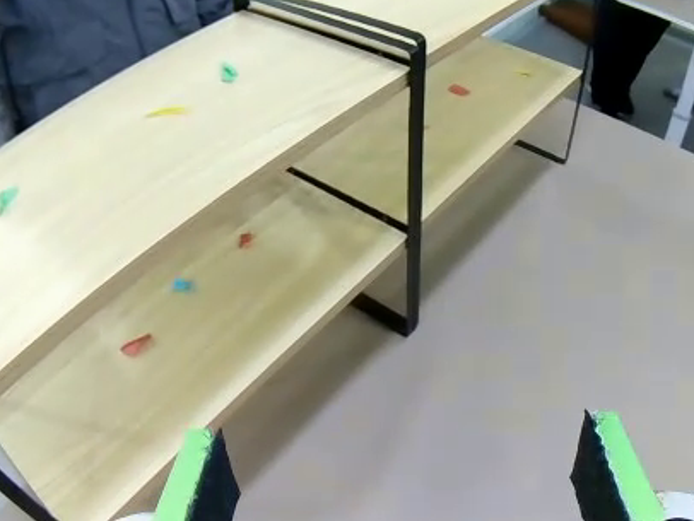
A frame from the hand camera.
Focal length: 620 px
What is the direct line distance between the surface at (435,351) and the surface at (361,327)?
3.5 inches
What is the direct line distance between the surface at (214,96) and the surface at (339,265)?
7.8 inches
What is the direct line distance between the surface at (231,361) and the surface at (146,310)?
4.1 inches
